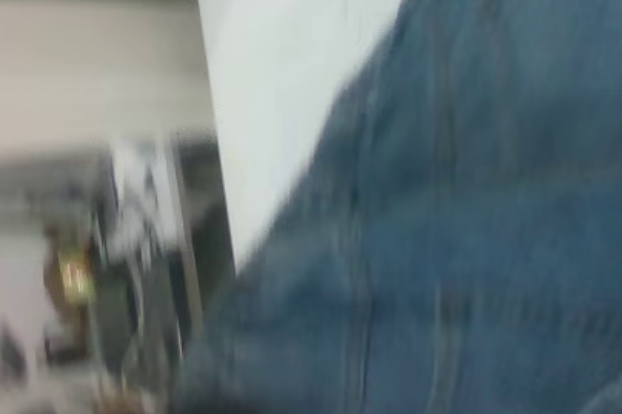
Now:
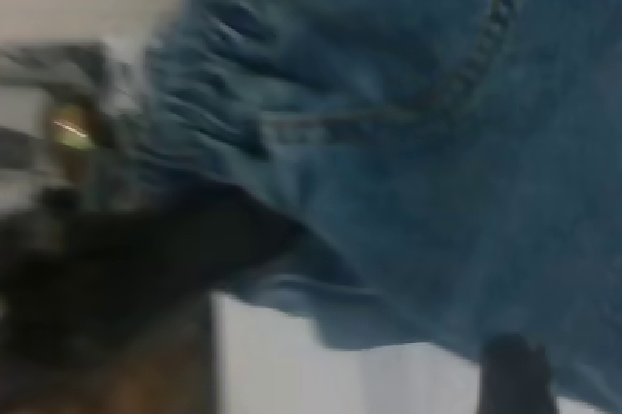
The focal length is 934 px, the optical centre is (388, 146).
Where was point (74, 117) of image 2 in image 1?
[75, 259]
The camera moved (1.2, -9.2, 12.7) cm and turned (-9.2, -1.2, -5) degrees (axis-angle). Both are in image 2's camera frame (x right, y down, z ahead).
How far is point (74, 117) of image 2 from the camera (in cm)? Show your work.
In image 1: (75, 259)
Lens distortion: small
With the camera's turn undone = (75, 259) rotated by (9.2, 1.2, 5) degrees = (96, 82)
Disparity in y = 82 − 117 = -35 px
Pixels from centre = 82 − 146 = -64 px
Depth = (focal length × move down − pixels from centre × move ahead) ÷ disparity = (934 × (-9.2) − (-64) × 12.7) ÷ (-35) = (-8592.8 − (-812.8)) ÷ (-35) = -7780 ÷ (-35) = 222.3 cm
